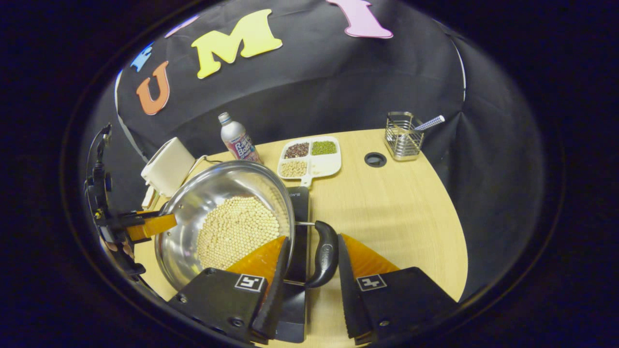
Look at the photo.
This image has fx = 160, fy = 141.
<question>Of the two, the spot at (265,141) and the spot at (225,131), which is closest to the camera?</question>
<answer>Depth-wise, of the spot at (265,141) and the spot at (225,131), the nearer is the spot at (225,131).</answer>
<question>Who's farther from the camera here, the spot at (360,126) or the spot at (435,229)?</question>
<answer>Looking at the spot at (360,126) and the spot at (435,229), the one further back is the spot at (360,126).</answer>
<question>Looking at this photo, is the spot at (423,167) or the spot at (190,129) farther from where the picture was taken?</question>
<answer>Of the pair the spot at (423,167) and the spot at (190,129), the one farther out is the spot at (190,129).</answer>
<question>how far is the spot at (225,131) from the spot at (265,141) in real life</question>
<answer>Between the spot at (265,141) and the spot at (225,131), the distance is 0.339 metres.</answer>
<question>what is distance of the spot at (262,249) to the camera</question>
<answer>From the lens, the spot at (262,249) is about 0.106 metres away.</answer>
